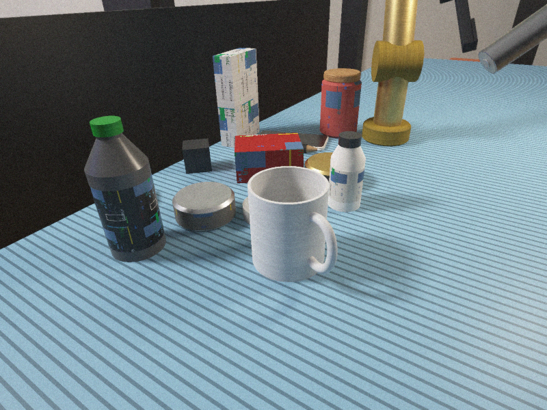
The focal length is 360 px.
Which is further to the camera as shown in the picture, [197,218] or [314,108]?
[314,108]

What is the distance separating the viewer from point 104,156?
36.5 cm

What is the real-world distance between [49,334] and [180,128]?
85.7cm

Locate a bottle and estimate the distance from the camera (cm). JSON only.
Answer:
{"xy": [124, 193], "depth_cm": 37.8}

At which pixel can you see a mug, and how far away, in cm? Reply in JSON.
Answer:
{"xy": [290, 225], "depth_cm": 35.0}

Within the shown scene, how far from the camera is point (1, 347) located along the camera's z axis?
1.064ft

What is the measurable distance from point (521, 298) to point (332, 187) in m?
0.249

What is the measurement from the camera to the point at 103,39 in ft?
2.730

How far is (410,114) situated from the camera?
89.0 cm

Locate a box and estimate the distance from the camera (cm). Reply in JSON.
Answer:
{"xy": [236, 93], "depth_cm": 67.6}

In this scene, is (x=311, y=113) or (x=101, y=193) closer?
(x=101, y=193)

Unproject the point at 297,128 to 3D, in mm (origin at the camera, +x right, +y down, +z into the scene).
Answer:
(54, -175, 816)

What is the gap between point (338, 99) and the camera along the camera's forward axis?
71.1 centimetres

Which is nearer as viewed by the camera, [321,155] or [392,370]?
[392,370]

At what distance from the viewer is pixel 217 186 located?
1.670ft

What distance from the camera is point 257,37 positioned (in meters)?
1.308

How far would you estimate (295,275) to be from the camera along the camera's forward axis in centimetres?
38.4

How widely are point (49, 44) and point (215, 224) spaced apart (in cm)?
59.5

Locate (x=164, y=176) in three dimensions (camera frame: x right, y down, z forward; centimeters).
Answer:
(-18.9, -4.9, 61.8)

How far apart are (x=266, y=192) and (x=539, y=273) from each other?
31.6 cm
